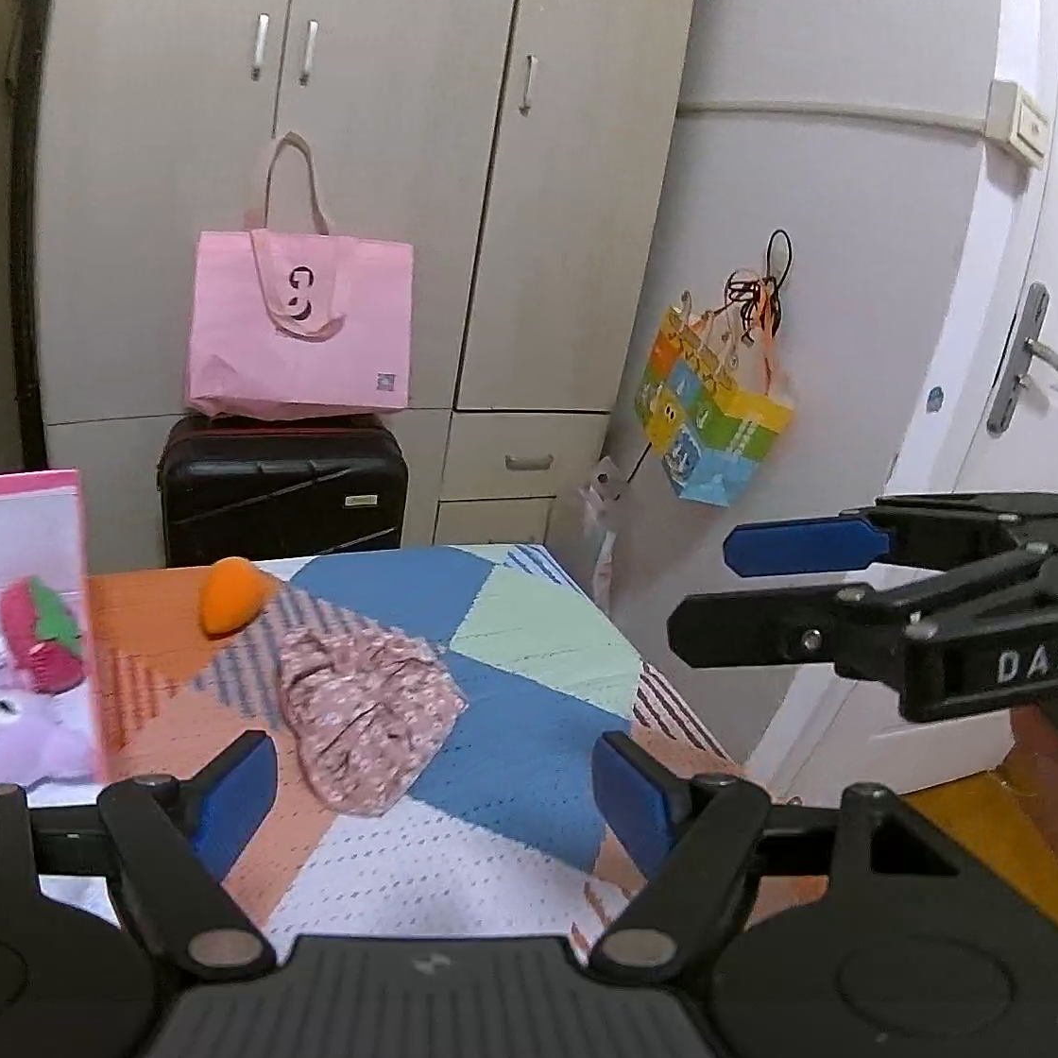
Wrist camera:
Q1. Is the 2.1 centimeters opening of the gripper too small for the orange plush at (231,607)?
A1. yes

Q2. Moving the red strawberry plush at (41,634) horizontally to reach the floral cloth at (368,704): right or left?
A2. right

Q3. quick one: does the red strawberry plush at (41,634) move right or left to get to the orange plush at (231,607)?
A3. right

